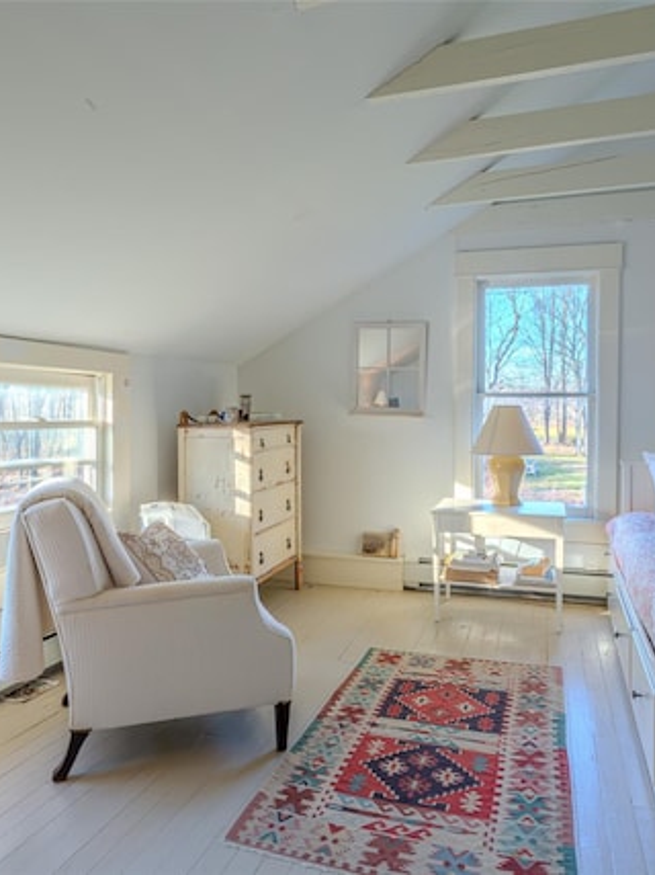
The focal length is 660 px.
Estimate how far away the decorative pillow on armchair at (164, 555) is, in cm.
246.7
